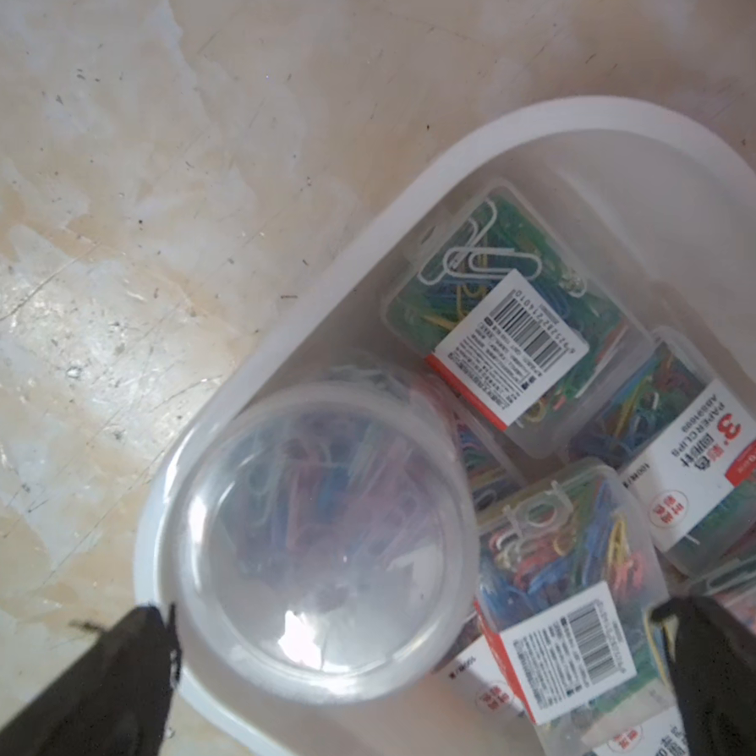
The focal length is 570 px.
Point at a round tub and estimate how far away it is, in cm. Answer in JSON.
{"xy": [321, 531], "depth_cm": 11.2}
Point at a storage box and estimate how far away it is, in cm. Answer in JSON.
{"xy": [742, 240], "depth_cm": 13.4}
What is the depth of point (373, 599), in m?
0.112
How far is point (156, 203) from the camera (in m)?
0.168
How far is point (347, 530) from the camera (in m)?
0.112
